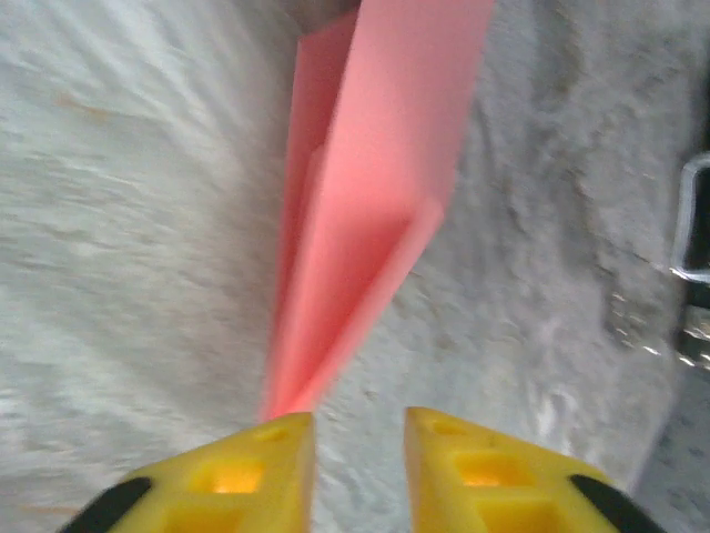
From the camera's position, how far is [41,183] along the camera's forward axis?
117 mm

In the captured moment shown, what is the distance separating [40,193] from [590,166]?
0.932ft

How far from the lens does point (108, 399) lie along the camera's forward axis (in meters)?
0.137

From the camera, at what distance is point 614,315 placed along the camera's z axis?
1.090 ft

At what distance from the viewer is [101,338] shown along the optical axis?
133mm

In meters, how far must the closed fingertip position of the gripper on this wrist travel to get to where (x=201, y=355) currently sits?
0.081

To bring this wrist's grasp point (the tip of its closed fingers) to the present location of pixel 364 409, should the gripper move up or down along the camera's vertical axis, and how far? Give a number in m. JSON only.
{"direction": "down", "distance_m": 0.031}

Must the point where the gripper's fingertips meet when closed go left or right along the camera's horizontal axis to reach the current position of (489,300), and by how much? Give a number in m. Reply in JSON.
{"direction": "right", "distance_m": 0.073}

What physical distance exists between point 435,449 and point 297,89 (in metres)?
0.127

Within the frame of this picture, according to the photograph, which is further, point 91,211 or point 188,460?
point 91,211

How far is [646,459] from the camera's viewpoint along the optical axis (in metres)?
0.442

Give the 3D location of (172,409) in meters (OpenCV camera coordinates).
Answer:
(-0.064, 0.049, 0.150)

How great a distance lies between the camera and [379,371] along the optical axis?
0.203 metres

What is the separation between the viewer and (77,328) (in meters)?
0.128

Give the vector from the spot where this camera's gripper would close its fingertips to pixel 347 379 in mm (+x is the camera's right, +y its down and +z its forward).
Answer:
(-5, 14, 99)

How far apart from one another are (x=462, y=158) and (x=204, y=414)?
15.7 centimetres

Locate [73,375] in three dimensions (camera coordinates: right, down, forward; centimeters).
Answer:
(-8.6, 3.3, 13.0)

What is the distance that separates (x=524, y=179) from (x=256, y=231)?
0.508 ft

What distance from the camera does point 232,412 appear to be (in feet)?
0.536

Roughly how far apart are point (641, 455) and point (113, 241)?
0.511m

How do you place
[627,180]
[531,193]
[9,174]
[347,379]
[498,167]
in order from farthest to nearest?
1. [627,180]
2. [531,193]
3. [498,167]
4. [347,379]
5. [9,174]

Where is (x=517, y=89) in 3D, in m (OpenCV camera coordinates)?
(0.082, -0.090, 0.219)

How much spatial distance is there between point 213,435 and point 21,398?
0.062m

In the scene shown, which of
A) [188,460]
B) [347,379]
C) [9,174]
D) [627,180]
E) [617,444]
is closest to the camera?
[188,460]

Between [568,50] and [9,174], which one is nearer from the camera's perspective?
[9,174]

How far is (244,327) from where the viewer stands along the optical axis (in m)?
0.159

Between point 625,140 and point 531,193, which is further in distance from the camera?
point 625,140
